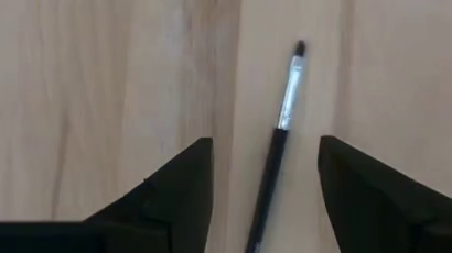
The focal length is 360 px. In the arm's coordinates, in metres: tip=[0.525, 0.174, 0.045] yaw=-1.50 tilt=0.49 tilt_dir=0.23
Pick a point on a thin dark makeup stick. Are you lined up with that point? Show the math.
Thin dark makeup stick: at (273, 161)
Where the gripper would land: (263, 146)
Gap right in the picture ~ 0.005 m
Gap up in the picture ~ -0.005 m
Picture right, in the arm's axes = (cos(yaw), sin(yaw)) = (cos(-1.50), sin(-1.50)) = (0.071, -0.997)
Picture up, in the arm's axes = (-sin(yaw), cos(yaw)) = (0.997, 0.071)
Move = gap right * picture right + gap up * picture up = 0.005 * (0.071, -0.997) + (-0.005) * (0.997, 0.071) = (-0.005, -0.005) m
Target = tip + move = (0.525, 0.174) + (-0.005, -0.005) = (0.520, 0.169) m
Length of the move = sqrt((-0.005)**2 + (-0.005)**2) = 0.007 m
Lined up (within 0.02 m)? 0.007 < 0.02, so yes
